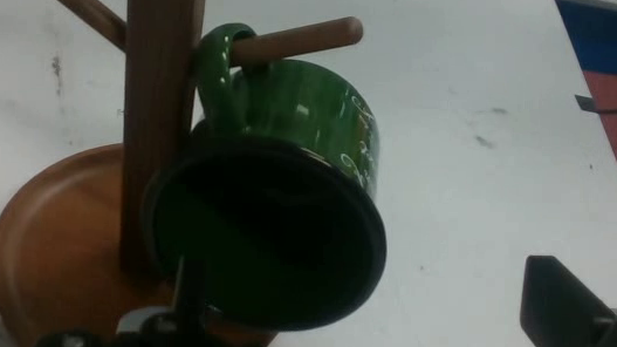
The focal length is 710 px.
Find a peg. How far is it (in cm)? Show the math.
Position in the image: (294, 41)
Edge pixels: (232, 55), (363, 28)
Span in the image = √((363 − 232)² + (55 − 28)²) = 134 px
Physical span ≈ 4.8 cm
Distance = focal length × physical span ÷ span in the image = 710 × 4.8 ÷ 134 = 25.4 cm
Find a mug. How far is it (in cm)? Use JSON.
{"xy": [272, 216], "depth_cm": 30.6}
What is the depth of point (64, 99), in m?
0.45
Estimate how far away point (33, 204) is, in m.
0.35
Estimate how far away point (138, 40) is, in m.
0.25
